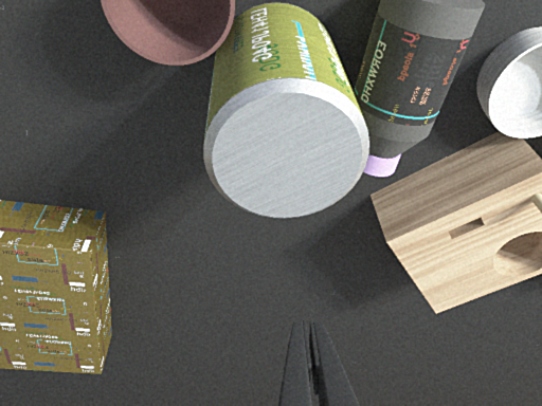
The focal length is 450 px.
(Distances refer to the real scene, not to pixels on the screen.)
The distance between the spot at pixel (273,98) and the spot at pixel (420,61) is 99 mm.
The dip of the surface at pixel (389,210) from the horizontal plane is 90 degrees.
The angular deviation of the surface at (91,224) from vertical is 0 degrees.
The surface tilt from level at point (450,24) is 6 degrees.
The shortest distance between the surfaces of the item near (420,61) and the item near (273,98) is 11 mm.
